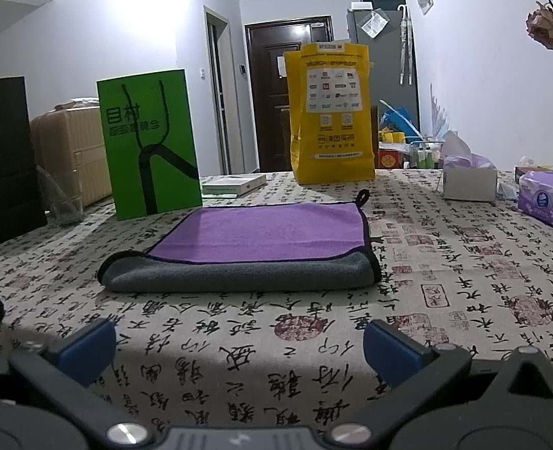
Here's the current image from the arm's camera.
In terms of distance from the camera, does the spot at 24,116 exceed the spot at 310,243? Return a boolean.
True
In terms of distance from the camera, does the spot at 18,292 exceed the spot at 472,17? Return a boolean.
False
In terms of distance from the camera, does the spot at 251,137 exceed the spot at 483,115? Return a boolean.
True
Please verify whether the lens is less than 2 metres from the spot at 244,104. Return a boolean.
False
